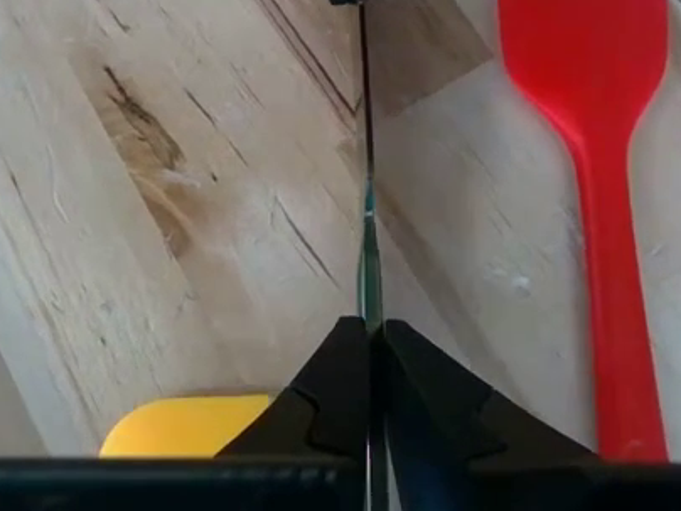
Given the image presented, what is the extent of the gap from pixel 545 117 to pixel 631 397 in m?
0.068

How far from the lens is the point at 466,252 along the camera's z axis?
0.127 meters

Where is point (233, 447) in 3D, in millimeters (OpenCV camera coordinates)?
(-12, 21, 60)

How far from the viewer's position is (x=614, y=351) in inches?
5.06

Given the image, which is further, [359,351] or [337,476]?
[359,351]

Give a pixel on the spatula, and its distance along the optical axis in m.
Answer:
(589,105), 0.128 m

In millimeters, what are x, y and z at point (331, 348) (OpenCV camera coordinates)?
(-2, 16, 92)

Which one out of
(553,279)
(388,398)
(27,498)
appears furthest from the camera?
(553,279)

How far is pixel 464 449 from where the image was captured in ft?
0.200

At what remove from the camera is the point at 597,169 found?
12.6 centimetres

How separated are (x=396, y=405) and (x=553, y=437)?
2.8cm

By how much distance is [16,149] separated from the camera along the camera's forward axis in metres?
0.134

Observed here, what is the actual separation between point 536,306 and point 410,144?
4.8 centimetres

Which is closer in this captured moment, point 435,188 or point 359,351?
point 359,351

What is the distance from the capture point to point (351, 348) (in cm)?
9.1

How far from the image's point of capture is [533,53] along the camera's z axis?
0.129 meters

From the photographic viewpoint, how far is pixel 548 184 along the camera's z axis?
128mm
